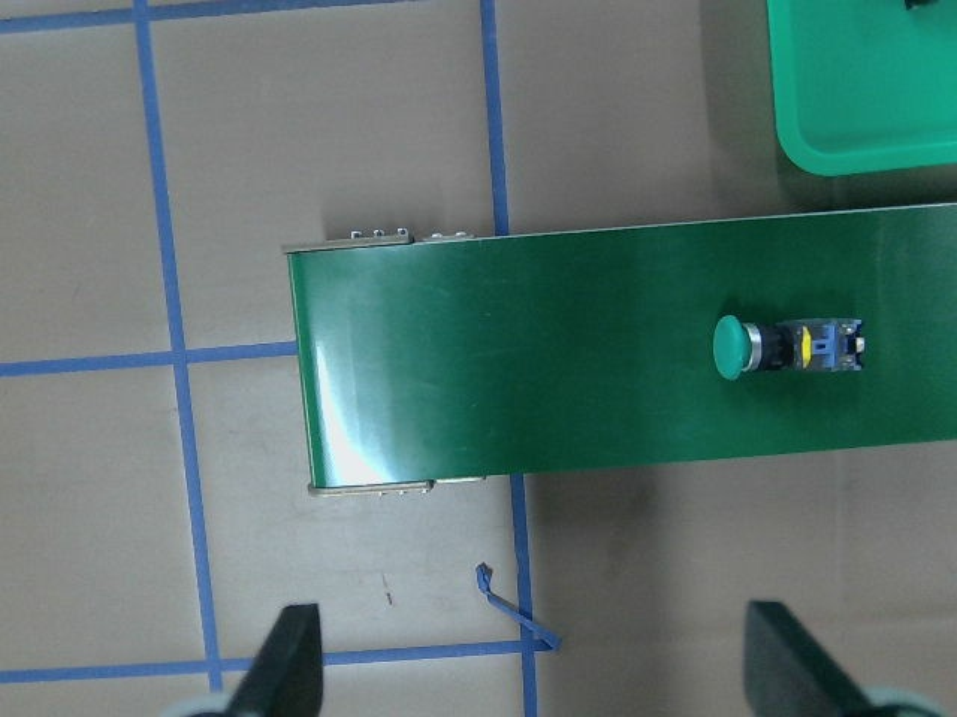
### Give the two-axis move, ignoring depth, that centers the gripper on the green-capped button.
right by 135 millimetres and up by 41 millimetres

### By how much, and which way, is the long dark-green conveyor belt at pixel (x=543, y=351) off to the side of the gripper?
right by 25 millimetres

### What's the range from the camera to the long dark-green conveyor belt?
roughly 429 millimetres

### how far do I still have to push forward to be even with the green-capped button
roughly 251 millimetres

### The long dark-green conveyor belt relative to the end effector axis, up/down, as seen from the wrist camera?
up by 35 millimetres

